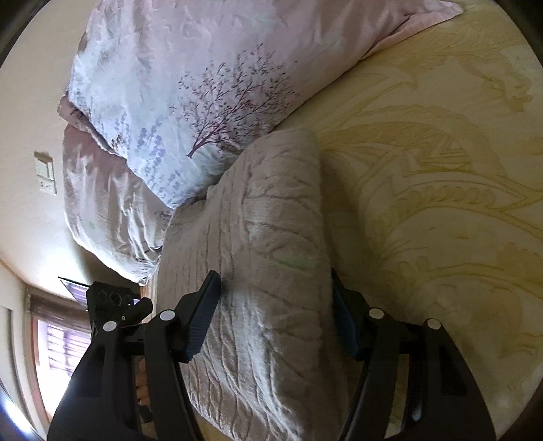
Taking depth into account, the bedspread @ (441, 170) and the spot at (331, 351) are 4 in apart.
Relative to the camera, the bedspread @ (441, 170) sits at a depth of 3 in.
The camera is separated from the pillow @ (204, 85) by 6 in.
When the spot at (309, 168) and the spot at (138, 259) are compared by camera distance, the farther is the spot at (138, 259).
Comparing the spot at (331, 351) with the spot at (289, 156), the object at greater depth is the spot at (289, 156).
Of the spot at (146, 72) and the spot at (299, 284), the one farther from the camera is the spot at (146, 72).
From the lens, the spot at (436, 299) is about 3 in away.
